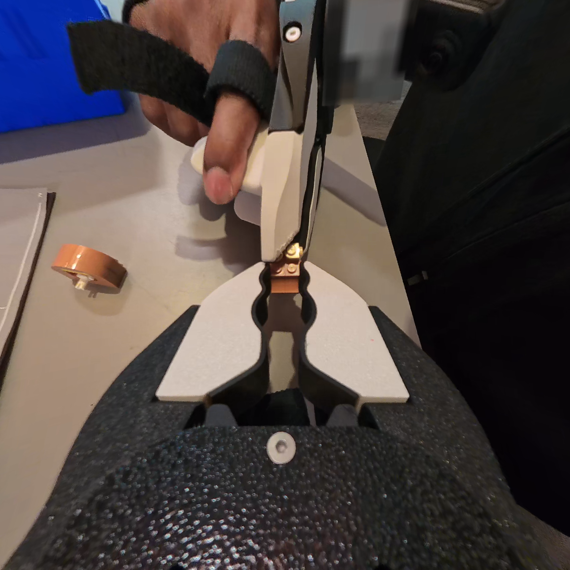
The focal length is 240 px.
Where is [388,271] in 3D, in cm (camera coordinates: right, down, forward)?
(9.7, -1.3, 22.4)

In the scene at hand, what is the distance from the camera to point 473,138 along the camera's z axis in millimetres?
173

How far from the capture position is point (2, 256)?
0.551 feet

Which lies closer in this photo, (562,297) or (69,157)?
(562,297)

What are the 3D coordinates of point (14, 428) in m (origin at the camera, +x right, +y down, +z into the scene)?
(-0.160, 0.085, 0.141)

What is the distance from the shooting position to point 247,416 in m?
0.165

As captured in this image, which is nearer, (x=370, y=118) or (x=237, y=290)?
(x=237, y=290)

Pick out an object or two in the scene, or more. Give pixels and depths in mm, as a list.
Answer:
- grey desk (139, 308): 175 mm
- small metal pin (82, 284): 161 mm
- small gold studded brick (293, 250): 122 mm
- blue plastic bin (40, 61): 170 mm

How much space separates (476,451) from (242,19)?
17.9cm

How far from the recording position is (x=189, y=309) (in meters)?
0.092

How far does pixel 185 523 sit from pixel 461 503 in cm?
4.8

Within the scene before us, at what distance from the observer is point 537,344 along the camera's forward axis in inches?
5.77

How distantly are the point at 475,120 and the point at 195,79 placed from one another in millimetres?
202

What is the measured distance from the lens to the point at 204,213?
0.210 metres

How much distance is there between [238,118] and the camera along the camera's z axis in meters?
0.104

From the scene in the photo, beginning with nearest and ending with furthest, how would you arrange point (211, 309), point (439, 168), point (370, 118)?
1. point (211, 309)
2. point (439, 168)
3. point (370, 118)

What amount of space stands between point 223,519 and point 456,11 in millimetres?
208

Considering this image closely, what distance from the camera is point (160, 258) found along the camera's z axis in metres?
0.190
